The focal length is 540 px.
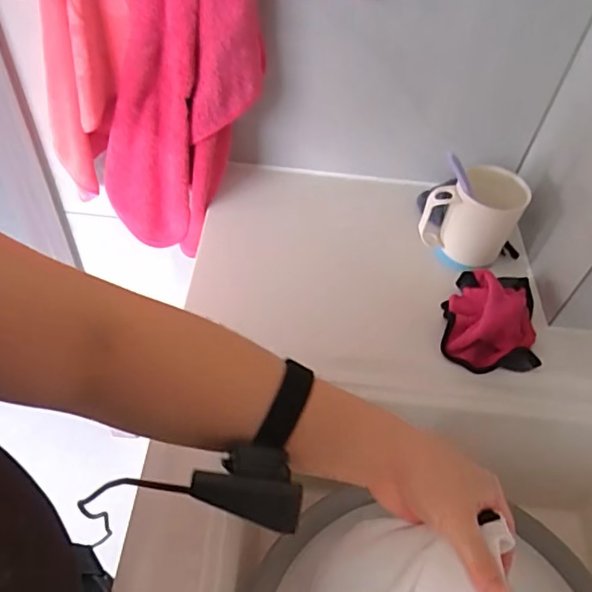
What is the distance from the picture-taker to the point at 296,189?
730 mm

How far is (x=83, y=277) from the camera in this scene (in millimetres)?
320

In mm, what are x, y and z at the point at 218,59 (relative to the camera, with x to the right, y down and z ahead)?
(-83, -253, 575)

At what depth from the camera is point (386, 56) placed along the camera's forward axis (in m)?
0.64

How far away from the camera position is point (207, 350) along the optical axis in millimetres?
335

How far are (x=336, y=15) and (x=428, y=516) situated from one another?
20.02 inches

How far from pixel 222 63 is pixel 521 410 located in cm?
48.7

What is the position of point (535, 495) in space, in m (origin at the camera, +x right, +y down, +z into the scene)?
(0.307, 0.256, 0.690)

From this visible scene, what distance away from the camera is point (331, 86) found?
684 millimetres

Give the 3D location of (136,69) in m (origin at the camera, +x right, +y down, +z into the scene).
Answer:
(-0.180, -0.254, 0.605)

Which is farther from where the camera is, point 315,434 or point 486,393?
point 486,393

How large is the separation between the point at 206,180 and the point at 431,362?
348 mm

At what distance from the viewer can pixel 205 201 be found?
69.0 cm

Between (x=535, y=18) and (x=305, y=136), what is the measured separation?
30.5cm

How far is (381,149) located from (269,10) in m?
0.24

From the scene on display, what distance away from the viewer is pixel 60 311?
11.63 inches

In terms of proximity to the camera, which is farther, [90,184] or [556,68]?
[90,184]

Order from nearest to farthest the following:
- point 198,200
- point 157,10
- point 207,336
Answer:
point 207,336 → point 157,10 → point 198,200

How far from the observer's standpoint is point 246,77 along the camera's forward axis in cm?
59.9

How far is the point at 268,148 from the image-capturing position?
759 mm

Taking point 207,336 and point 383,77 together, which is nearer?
point 207,336

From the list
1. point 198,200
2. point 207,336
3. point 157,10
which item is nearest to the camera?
point 207,336

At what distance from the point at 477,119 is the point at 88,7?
474 millimetres
